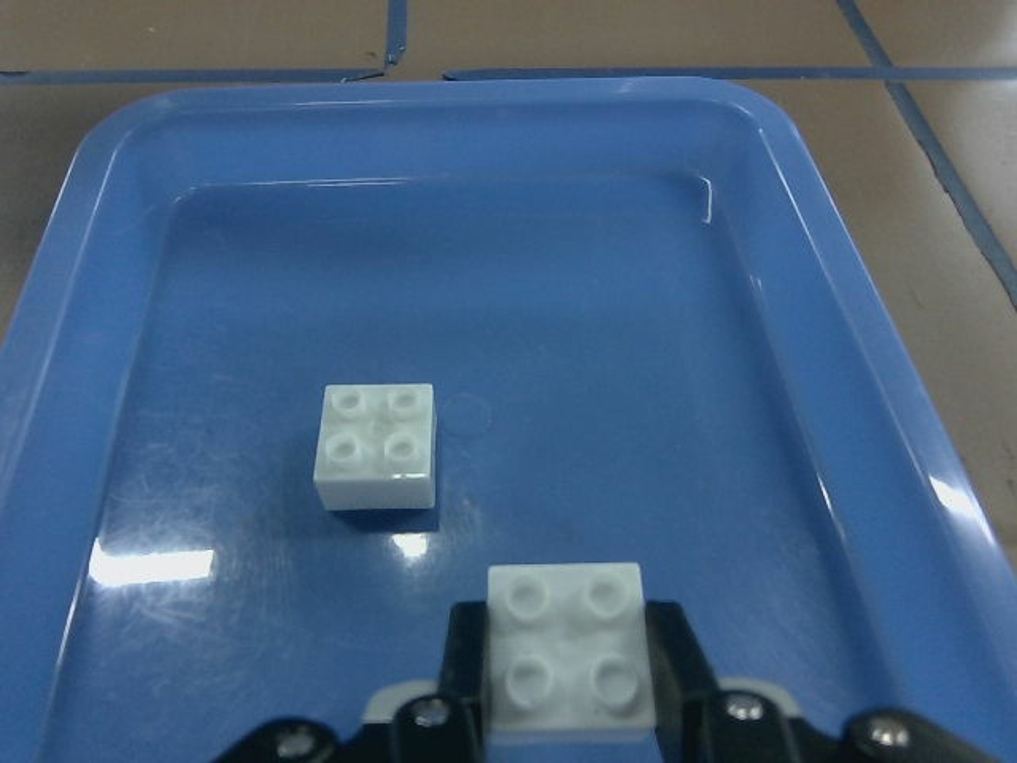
Tell me the width of the block at (375, 437) in the real world. I need it in centimetres.
Roughly 3.2 cm.
What distance separates the block at (375, 437) from the camera (centimetres)?
Roughly 21.0 cm.
For the log: distance between the block at (375, 437) and the tray at (615, 271) (centimetres)?
Roughly 11.7 cm.
